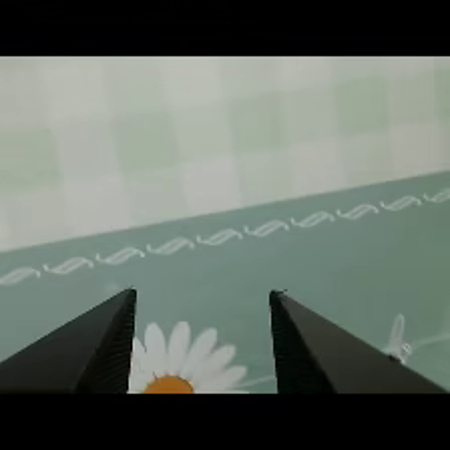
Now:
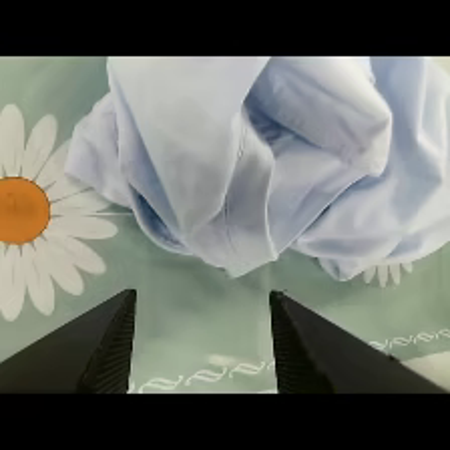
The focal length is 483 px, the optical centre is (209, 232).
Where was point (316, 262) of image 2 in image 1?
out of view
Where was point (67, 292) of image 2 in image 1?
out of view
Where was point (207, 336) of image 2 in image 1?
out of view
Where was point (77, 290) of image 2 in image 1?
out of view
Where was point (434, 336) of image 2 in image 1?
out of view
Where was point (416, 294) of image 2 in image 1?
out of view
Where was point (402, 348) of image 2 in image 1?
out of view
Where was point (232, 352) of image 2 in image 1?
out of view
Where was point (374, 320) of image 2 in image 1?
out of view
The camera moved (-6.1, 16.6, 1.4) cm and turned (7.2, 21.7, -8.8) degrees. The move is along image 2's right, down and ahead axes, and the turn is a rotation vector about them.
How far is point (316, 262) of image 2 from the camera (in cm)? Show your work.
Same point in image 1: out of view, so can't triangulate
Depth ≈ 39.6 cm
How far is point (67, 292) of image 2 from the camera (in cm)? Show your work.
Same point in image 1: out of view, so can't triangulate
Depth ≈ 29.1 cm
